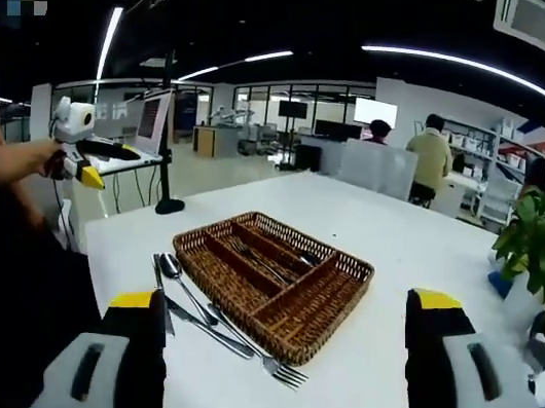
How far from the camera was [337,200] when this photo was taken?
2.882 ft

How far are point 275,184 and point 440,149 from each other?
1810mm

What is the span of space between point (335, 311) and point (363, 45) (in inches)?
164.57

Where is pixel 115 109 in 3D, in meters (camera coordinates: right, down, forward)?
(-4.454, -2.618, 4.515)

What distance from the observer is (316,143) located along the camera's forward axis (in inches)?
183.81

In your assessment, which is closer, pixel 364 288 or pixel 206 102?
pixel 364 288

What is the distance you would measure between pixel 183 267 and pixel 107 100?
662.4 centimetres

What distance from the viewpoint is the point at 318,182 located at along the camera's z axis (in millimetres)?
1120

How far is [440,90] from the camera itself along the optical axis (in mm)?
3460

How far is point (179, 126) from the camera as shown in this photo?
5.65 m

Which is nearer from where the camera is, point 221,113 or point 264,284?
point 264,284

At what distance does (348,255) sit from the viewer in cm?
42.1

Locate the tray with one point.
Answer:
(274,281)

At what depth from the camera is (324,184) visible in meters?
1.10

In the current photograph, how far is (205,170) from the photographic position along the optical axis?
4.26 meters

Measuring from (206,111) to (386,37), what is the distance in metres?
4.99

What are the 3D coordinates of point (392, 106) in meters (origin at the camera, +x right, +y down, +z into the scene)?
(1.686, -1.385, 2.521)

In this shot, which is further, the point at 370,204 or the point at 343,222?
the point at 370,204
